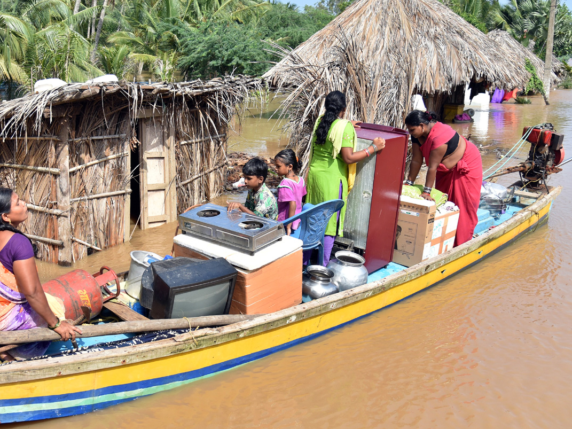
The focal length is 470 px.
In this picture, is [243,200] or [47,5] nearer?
[243,200]

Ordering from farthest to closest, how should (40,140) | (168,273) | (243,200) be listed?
(243,200) > (40,140) > (168,273)

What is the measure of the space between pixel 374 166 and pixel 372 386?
79.8 inches

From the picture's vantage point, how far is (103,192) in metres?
6.28

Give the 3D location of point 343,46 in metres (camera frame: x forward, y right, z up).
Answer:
(7.65, 0.93, 2.72)

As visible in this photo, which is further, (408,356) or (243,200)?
(243,200)

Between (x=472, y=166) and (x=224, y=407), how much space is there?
3881 mm

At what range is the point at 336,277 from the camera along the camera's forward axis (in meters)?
4.50

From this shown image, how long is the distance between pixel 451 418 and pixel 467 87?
17.4 metres

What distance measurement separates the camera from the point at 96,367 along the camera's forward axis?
3.05m

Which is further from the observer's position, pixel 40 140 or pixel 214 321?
pixel 40 140

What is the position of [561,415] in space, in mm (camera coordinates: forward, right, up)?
(3723, 2204, -1610)

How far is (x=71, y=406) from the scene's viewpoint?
316 centimetres

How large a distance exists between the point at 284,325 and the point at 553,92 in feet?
107

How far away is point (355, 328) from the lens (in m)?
4.73

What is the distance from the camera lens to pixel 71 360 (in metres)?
2.95

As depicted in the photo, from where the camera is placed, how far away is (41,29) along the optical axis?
12.5 metres

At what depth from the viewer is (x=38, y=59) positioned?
31.8ft

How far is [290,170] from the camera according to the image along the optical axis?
14.4 ft

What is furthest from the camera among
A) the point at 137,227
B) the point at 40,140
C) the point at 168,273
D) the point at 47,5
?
the point at 47,5

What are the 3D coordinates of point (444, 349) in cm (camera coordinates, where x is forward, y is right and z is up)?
(456, 154, -131)

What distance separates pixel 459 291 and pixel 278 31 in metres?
21.6

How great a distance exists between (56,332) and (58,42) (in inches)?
385
